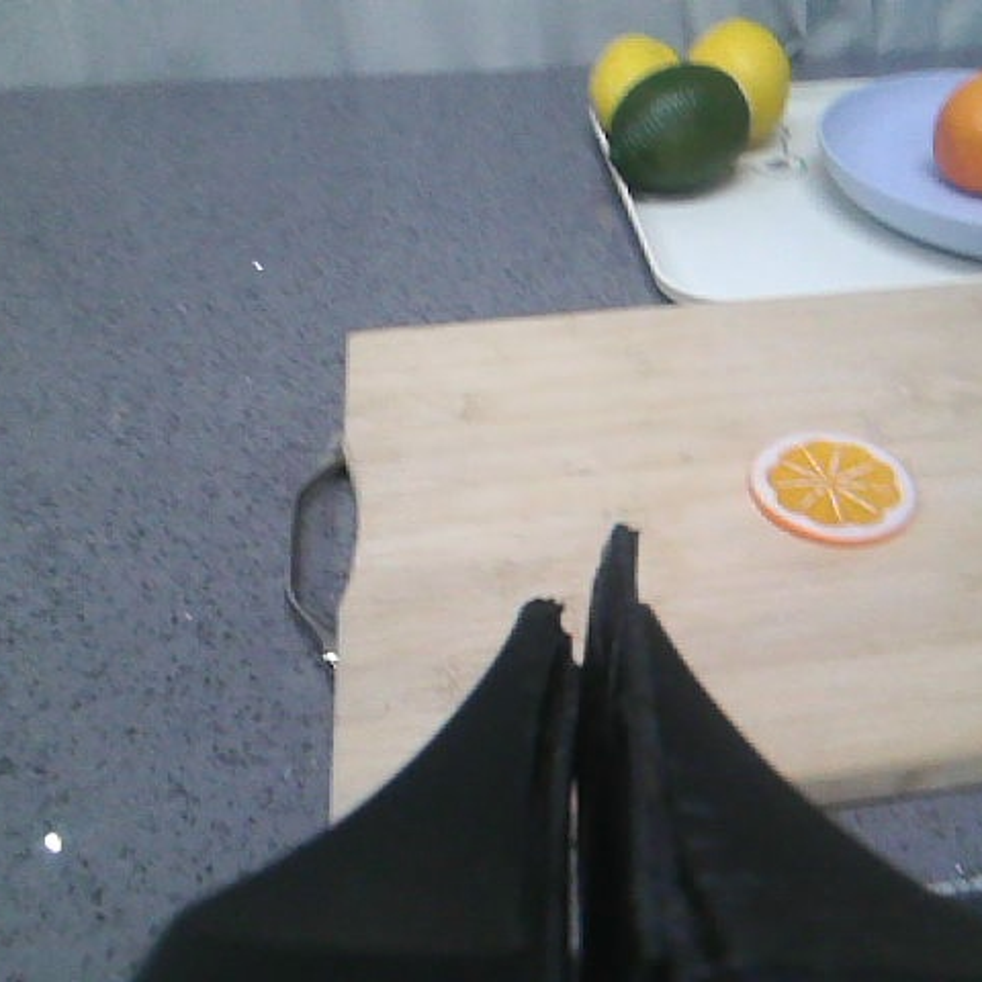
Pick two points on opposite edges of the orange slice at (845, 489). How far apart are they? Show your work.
Actual span ≈ 5.8 cm
Edges: (749, 477), (916, 498)
Apparent span = √((916 − 749)² + (498 − 477)²) = 168 px
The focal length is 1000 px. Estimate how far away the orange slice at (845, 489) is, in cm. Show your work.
Depth = focal length × actual span ÷ apparent span = 1000 × 5.8 ÷ 168 = 34.5 cm
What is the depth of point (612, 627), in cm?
11.5
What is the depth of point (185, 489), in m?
0.379
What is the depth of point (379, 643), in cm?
30.2
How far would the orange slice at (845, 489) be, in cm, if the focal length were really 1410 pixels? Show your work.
Depth = focal length × actual span ÷ apparent span = 1410 × 5.8 ÷ 168 = 48.7 cm
